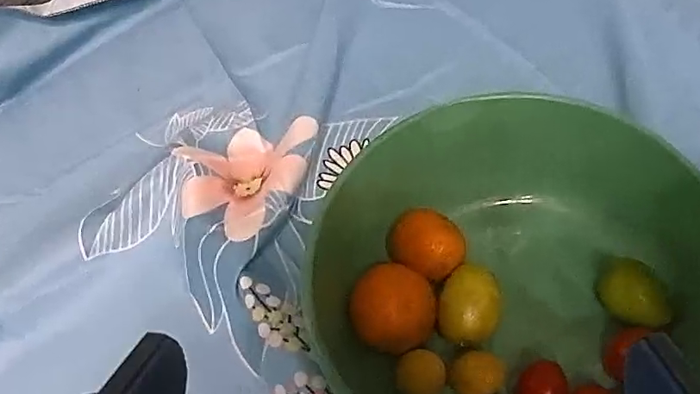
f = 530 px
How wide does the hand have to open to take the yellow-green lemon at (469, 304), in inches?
1.3 in.

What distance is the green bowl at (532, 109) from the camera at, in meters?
0.283 m.

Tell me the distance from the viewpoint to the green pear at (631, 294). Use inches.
10.0 in.

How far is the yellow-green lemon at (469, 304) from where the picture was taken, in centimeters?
25.7 cm.

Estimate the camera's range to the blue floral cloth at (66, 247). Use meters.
0.288 m.

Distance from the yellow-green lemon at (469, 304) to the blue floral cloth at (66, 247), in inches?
10.0 in.

